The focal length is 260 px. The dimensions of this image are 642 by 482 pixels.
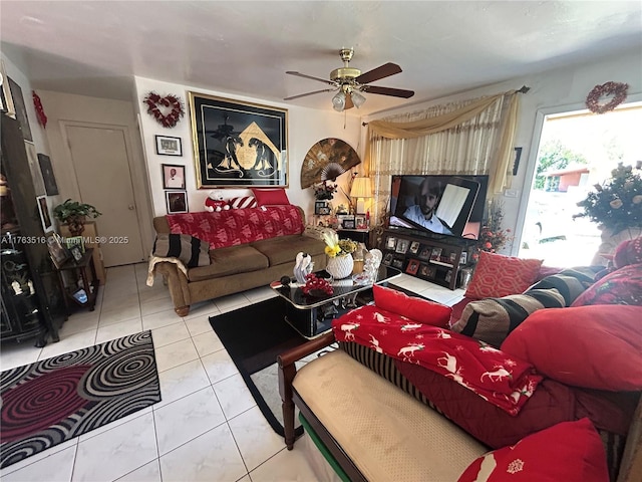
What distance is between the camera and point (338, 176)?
185 inches

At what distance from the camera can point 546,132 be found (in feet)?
9.01

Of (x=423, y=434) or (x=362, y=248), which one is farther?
(x=362, y=248)

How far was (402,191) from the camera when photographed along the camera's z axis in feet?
12.5

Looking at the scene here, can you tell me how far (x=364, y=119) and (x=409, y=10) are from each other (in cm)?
304

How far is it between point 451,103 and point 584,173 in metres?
1.65

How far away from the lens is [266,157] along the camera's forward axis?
12.5 ft

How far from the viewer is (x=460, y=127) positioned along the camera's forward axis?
130 inches

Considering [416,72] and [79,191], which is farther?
[79,191]

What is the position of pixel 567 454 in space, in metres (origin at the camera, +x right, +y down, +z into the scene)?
(0.52, 0.45, 0.55)

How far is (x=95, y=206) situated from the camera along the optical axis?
3674 millimetres

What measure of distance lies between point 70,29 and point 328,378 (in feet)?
9.55

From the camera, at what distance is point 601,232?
2.11m

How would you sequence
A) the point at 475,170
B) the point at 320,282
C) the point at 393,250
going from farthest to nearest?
the point at 393,250, the point at 475,170, the point at 320,282

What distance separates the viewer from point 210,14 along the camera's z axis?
1.71 m

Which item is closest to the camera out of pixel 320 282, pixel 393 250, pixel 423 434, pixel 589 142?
pixel 423 434

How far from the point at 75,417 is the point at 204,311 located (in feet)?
4.00

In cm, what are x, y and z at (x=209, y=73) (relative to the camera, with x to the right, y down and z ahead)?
(-118, -176, 272)

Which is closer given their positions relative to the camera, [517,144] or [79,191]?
[517,144]

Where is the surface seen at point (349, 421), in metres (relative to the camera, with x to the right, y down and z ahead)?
(0.11, 0.66, 0.95)

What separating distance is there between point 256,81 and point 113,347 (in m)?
2.95

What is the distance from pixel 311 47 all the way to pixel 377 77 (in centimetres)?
63

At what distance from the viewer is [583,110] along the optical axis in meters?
2.47
